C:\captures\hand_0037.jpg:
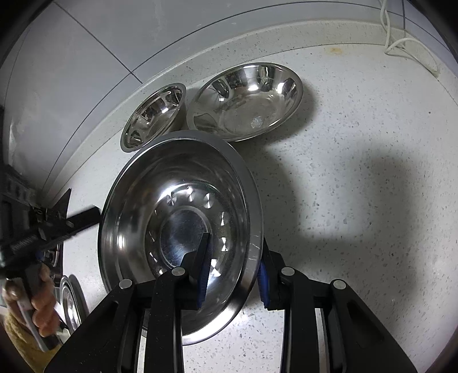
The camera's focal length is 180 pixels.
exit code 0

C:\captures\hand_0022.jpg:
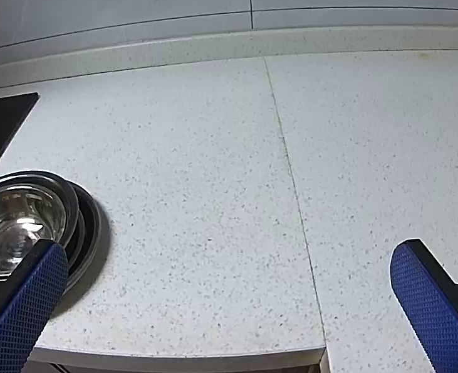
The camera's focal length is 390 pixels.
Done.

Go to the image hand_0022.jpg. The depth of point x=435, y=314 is 8cm.
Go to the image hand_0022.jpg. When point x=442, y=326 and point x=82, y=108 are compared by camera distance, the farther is point x=82, y=108.
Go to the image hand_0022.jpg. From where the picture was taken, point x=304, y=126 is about 51cm away.
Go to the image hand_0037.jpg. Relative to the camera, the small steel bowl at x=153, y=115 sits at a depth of 25cm.
